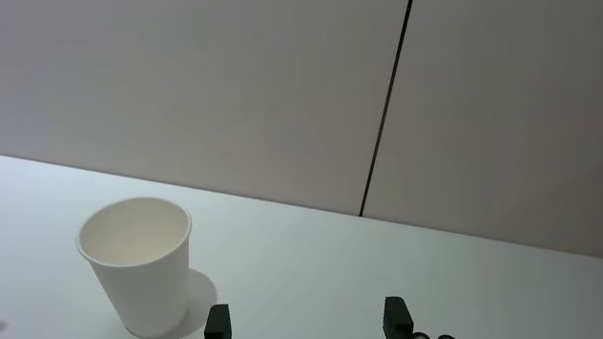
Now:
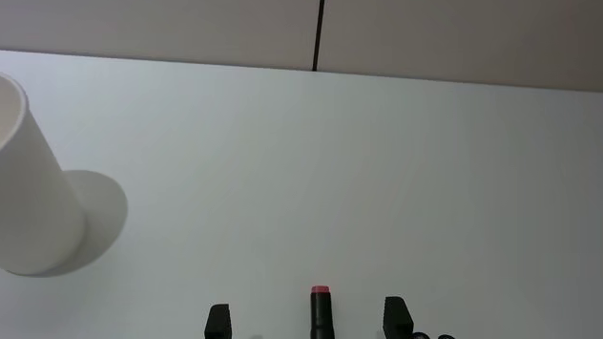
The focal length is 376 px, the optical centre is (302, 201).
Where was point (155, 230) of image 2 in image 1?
hidden
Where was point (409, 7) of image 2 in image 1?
[435, 179]
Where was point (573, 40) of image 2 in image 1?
[564, 213]
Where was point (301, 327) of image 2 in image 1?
out of view
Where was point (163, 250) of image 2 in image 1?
hidden
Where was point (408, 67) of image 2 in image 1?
[434, 220]
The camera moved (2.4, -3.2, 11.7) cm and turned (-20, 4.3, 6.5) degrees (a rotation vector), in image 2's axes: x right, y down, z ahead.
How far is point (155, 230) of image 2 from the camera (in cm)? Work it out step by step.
Same point in image 1: hidden, so can't triangulate
Estimated depth: about 32.9 cm
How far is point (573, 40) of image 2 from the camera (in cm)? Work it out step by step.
Same point in image 1: (564, 213)
Lens distortion: small
With the camera's turn undone = (564, 213) rotated by (20, -4.3, -6.5) degrees = (531, 51)
Shift in x = 531 - 573 = -42 px
Pixels from centre = 531 - 302 = 229 px
Depth = (focal length * move right - pixels from centre * move ahead) / shift = (376 * 2.4 - 229 * 11.7) / (-42) = (902.4 - 2679.3) / (-42) = -1776.9 / (-42) = 42.3 cm
